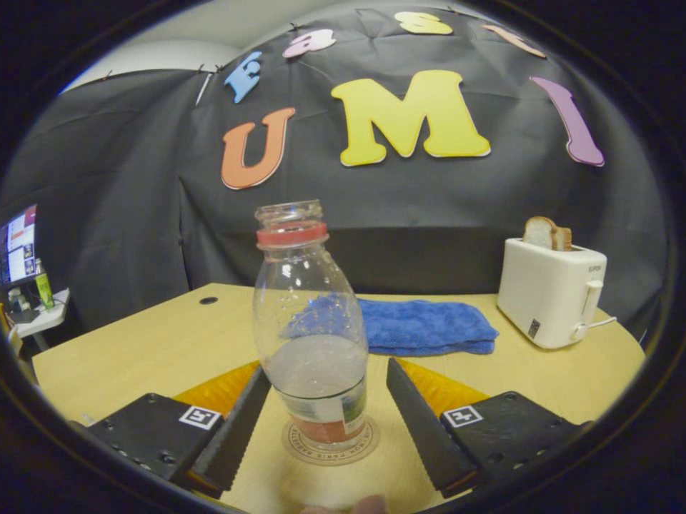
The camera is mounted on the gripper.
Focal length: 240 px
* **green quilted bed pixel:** green quilted bed not visible
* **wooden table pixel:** (156, 350)
